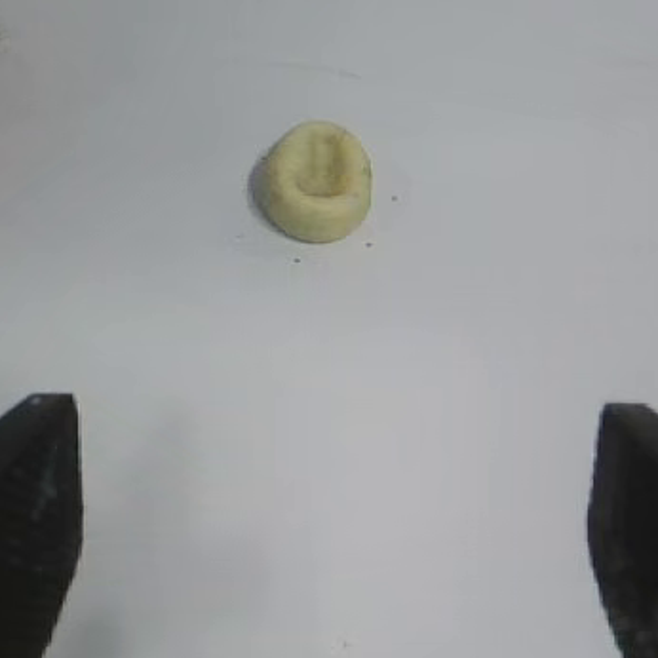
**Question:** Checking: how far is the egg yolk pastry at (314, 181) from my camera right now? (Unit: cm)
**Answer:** 47.6 cm

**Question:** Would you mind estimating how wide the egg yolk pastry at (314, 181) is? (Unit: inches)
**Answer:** 2.4 in

